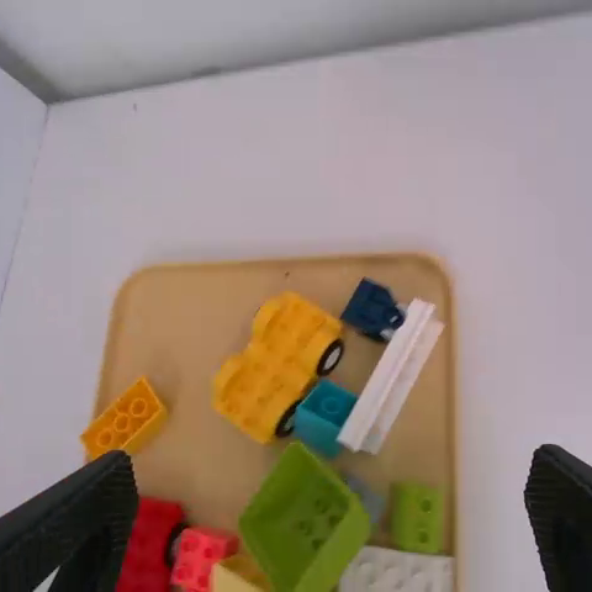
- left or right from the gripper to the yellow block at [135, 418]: left
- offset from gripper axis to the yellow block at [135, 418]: left 144 millimeters, down 160 millimeters
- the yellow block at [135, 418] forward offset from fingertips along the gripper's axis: 208 millimeters
